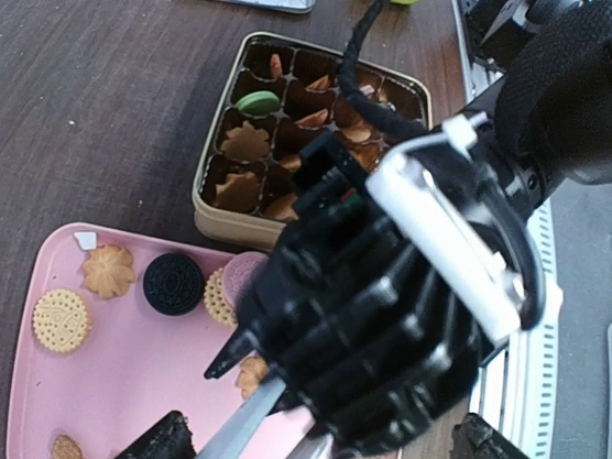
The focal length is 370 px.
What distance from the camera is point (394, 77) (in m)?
0.328

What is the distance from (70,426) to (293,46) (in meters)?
0.364

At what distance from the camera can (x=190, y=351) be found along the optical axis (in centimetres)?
25.3

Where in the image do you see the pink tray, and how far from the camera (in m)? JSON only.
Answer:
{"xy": [124, 378], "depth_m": 0.234}

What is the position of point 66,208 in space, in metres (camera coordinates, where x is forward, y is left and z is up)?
(0.265, 0.199, 0.019)

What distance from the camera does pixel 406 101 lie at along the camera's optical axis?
33.7 cm

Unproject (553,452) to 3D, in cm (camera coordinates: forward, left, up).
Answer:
(29.4, -27.2, -24.5)

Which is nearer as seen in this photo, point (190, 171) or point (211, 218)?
point (211, 218)

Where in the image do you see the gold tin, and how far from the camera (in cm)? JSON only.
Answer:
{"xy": [214, 205], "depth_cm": 26.0}

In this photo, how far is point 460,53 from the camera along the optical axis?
1.521ft

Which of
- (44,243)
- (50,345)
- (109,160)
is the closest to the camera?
(50,345)

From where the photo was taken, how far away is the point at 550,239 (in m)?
0.385

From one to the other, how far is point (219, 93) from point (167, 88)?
5.1cm

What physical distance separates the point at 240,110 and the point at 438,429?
31.8cm

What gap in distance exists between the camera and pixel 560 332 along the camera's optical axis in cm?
34.5

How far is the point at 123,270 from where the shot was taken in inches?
9.95

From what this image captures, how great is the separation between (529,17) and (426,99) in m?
0.197

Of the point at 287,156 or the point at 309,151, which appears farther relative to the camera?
the point at 287,156

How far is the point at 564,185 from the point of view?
0.426 m
